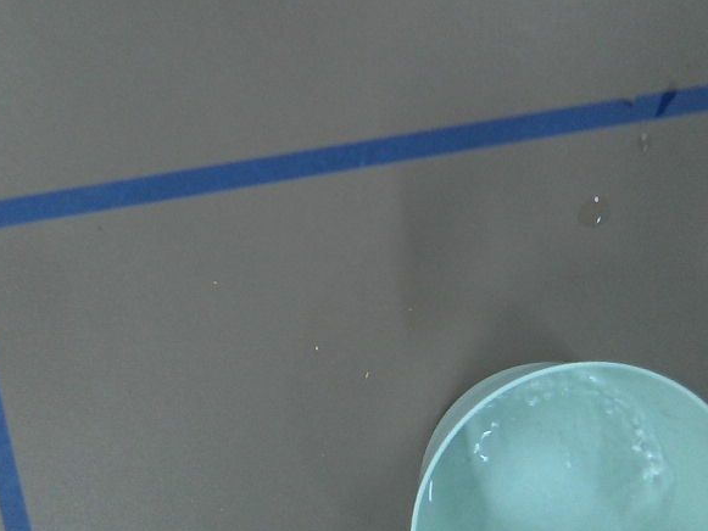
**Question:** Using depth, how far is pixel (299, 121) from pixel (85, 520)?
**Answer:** About 0.185 m

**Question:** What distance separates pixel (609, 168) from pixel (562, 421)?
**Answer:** About 0.110 m

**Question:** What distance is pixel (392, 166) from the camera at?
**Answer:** About 0.233 m

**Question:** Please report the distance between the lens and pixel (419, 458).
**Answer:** About 0.241 m

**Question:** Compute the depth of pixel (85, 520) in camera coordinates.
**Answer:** About 0.232 m

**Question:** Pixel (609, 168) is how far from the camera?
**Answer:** About 0.238 m

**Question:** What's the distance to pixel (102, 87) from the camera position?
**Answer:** About 0.224 m

